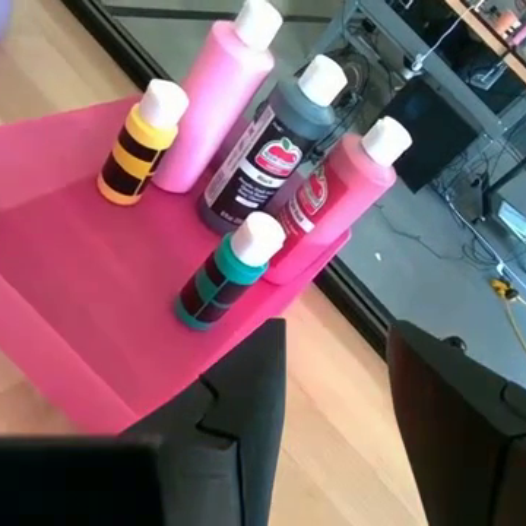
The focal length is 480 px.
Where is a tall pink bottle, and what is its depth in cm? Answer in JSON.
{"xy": [221, 101], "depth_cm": 34.1}
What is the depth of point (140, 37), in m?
2.179
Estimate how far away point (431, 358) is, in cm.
8.3
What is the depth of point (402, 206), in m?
2.600
